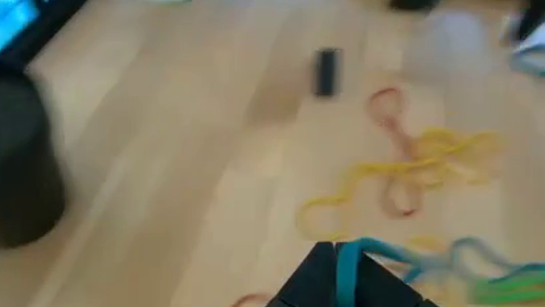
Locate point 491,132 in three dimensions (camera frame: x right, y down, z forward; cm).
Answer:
(20.9, -1.9, 40.5)

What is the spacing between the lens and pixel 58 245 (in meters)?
0.32

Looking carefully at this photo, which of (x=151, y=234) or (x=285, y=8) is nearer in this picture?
(x=151, y=234)

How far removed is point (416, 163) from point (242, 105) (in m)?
0.17

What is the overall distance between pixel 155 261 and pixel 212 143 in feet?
0.40

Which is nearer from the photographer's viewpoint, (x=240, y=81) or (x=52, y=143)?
(x=52, y=143)

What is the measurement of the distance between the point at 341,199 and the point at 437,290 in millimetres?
101

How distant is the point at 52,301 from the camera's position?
292mm

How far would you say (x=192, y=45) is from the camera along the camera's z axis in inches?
19.08

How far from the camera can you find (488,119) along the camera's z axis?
1.369 ft

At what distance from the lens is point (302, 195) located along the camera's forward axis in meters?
0.35

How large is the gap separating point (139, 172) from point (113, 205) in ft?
0.12

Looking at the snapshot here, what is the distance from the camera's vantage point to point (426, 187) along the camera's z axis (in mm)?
361

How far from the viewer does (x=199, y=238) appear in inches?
12.84

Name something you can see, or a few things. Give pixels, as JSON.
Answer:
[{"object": "blue rubber band", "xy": [345, 291]}]

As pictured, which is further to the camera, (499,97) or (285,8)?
(285,8)

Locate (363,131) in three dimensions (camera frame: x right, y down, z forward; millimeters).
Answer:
(85, -20, 404)

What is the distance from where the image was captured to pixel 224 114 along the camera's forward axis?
415mm
